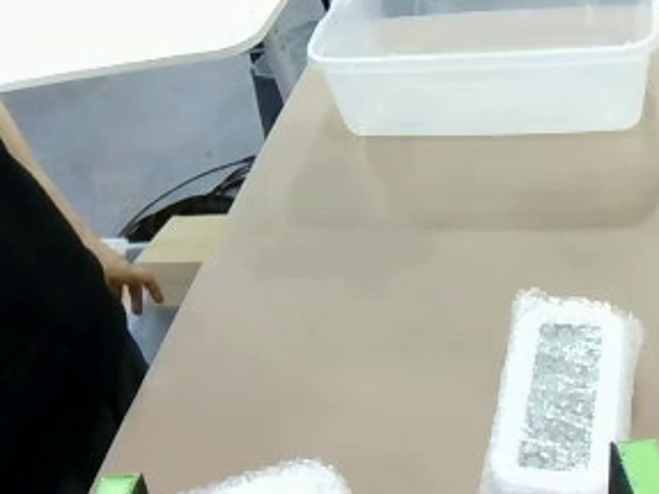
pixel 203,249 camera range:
184 cm
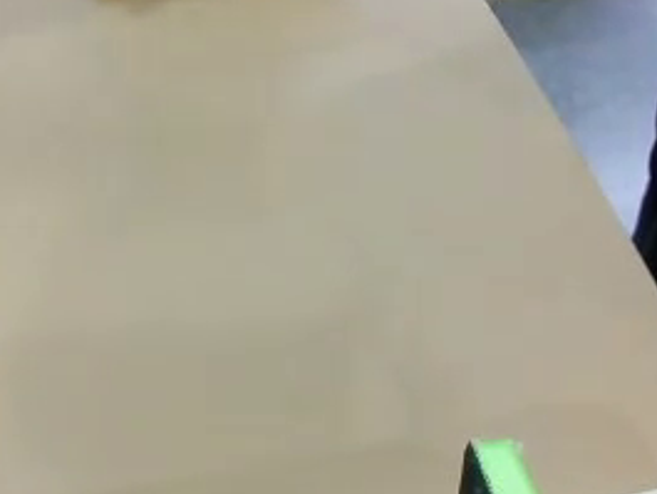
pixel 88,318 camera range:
57 cm
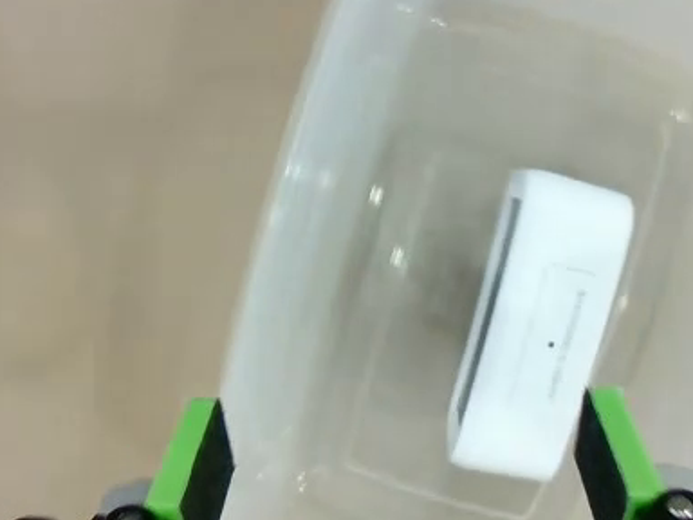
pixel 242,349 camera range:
25 cm
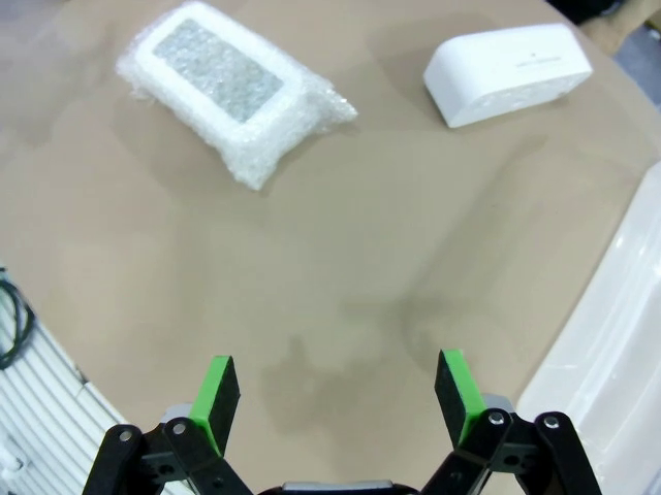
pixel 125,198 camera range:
28 cm
